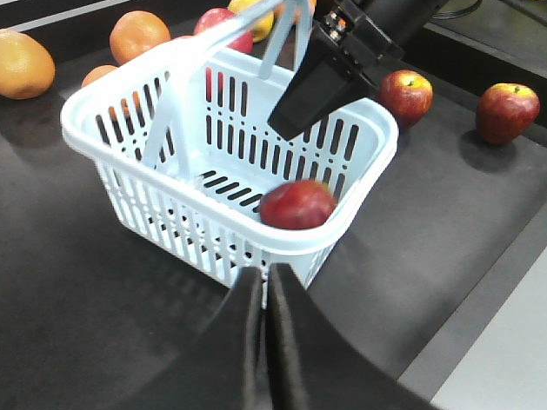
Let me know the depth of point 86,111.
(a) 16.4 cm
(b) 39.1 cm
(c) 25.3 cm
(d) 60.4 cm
(b) 39.1 cm
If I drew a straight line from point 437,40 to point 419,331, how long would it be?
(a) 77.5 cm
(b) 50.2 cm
(b) 50.2 cm
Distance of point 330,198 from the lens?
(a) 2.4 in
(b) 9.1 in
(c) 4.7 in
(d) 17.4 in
(d) 17.4 in
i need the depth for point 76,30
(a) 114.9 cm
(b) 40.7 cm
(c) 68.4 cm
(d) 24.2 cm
(c) 68.4 cm
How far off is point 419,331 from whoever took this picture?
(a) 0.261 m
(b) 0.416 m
(b) 0.416 m
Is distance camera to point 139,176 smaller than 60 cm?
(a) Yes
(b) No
(a) Yes
